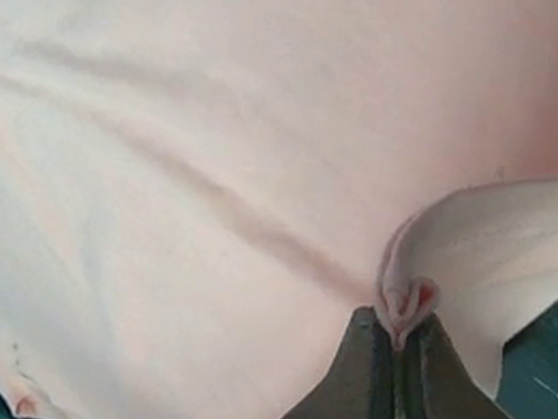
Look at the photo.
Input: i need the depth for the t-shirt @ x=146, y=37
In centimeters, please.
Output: 31.0
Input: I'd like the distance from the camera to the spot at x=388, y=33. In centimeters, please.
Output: 23.3
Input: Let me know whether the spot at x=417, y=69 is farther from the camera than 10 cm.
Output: Yes
